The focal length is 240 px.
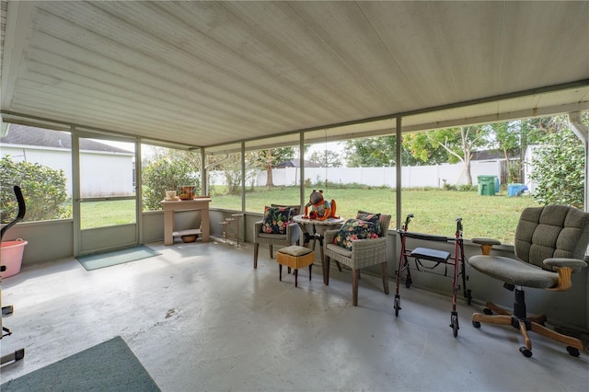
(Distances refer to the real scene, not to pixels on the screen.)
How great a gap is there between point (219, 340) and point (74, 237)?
153 inches

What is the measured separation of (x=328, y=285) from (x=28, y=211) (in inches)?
185

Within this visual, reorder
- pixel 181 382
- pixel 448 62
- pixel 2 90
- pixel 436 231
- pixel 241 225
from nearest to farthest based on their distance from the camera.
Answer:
pixel 181 382
pixel 448 62
pixel 2 90
pixel 436 231
pixel 241 225

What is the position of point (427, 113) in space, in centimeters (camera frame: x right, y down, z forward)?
(174, -108, 311)

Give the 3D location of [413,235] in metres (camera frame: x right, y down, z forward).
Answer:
(1.10, 0.36, 2.19)

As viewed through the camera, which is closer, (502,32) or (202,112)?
(502,32)

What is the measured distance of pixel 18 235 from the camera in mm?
3594

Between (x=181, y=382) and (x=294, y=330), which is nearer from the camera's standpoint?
(x=181, y=382)

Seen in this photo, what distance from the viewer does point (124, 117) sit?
3486mm

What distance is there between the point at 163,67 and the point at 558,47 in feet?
9.77

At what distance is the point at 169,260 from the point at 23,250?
1963 mm

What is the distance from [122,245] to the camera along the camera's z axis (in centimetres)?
468

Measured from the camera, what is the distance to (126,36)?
5.19 ft

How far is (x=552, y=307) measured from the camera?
2219 mm

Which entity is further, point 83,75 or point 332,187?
point 332,187

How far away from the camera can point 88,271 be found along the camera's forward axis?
3.38m

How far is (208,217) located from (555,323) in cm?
548

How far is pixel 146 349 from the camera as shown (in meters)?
1.81

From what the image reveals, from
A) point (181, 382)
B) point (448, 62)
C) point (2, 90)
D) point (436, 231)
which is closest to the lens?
point (181, 382)

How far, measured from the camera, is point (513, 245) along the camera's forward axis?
2.45 meters

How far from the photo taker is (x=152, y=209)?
526 centimetres

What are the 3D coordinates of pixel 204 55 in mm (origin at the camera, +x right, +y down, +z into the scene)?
(-690, -1080, 1822)

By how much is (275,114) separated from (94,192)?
3.68 metres
